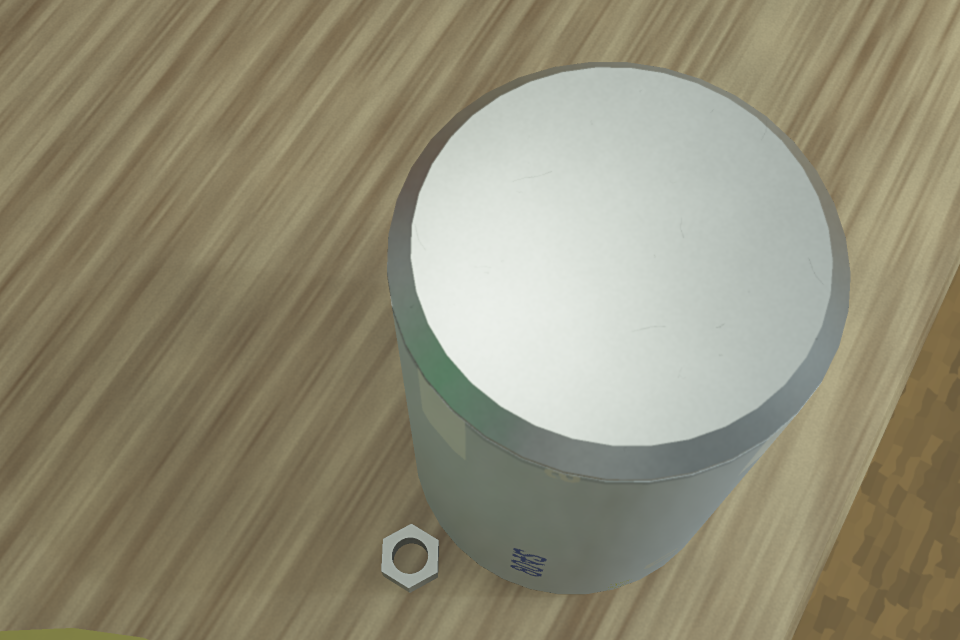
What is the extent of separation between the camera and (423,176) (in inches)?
7.25

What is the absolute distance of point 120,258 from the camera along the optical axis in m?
0.299

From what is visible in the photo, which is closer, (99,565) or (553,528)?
(553,528)

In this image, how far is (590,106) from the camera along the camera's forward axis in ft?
0.619

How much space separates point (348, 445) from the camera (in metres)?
0.280

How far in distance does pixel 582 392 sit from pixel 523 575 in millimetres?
93

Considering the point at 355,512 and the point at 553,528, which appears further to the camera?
the point at 355,512

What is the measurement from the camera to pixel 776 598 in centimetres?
26.7

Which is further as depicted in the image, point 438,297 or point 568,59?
point 568,59

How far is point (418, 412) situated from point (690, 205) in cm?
6.0

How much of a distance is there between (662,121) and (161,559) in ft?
0.524

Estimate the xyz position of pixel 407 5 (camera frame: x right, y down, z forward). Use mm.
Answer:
(-21, -91, 331)

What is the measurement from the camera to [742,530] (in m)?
0.273

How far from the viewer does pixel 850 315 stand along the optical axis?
29.5 centimetres

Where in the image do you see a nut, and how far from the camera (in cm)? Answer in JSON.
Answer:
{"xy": [401, 540], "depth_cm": 26.5}

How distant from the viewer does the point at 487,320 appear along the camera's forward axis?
17.4 centimetres

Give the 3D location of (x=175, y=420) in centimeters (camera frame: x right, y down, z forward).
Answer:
(-7.5, 2.5, 28.2)

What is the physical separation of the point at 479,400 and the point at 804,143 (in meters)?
0.180
